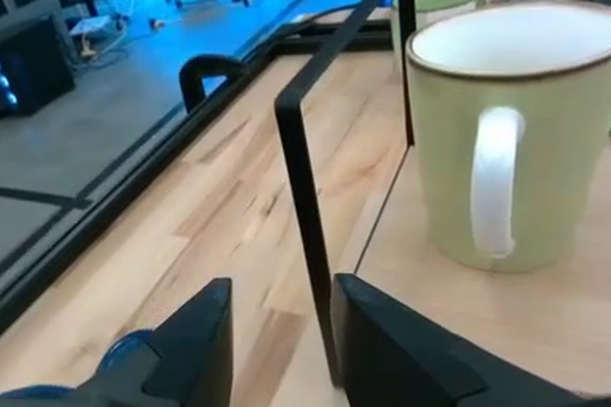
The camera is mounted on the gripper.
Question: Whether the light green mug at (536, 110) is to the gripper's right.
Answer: yes

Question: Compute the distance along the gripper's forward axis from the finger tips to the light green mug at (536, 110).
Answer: 4.6 inches.

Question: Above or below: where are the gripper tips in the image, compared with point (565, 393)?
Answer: The gripper tips appear above point (565, 393) in the image.

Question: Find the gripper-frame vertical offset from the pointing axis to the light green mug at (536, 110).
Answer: Offset is 0.9 inches up.

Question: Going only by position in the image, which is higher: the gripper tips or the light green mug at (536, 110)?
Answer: The light green mug at (536, 110) is higher in the image.

